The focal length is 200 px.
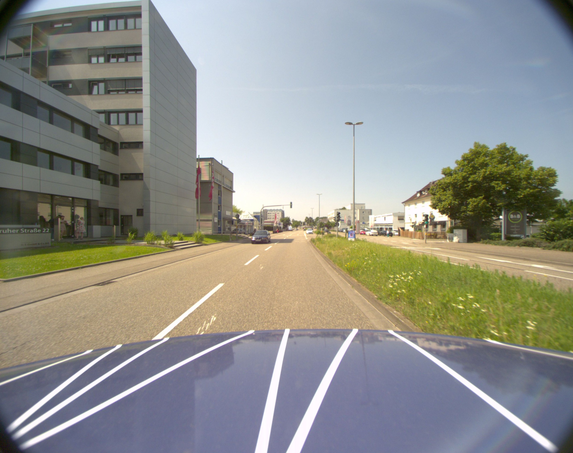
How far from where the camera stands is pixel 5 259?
326 inches

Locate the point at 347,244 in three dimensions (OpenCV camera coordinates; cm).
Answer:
(389, 105, 1301)

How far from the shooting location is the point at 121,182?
2092 cm

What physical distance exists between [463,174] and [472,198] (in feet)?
12.9

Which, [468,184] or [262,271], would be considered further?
[468,184]

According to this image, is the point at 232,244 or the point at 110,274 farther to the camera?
the point at 232,244

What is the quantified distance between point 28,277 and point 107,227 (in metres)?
16.5

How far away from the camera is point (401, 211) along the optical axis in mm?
65272

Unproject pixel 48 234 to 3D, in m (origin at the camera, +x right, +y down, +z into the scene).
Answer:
(-12.70, 0.30, 10.67)

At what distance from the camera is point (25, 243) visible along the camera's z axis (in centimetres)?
979

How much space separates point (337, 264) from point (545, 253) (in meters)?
15.9

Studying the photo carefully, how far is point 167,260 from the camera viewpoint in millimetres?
10566

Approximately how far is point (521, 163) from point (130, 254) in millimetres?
31575

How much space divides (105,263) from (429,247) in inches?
914

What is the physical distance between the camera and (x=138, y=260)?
396 inches

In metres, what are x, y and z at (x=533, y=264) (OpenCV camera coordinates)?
(12.46, 1.81, 10.20)

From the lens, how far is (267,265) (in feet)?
29.7

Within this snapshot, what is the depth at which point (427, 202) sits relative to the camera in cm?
4731

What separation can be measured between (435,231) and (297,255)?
40.3 metres

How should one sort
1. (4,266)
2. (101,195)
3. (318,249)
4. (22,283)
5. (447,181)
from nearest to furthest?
1. (22,283)
2. (4,266)
3. (318,249)
4. (101,195)
5. (447,181)

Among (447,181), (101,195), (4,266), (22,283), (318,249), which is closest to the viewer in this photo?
(22,283)

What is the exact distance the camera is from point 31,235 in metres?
10.1

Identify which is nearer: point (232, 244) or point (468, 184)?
point (232, 244)
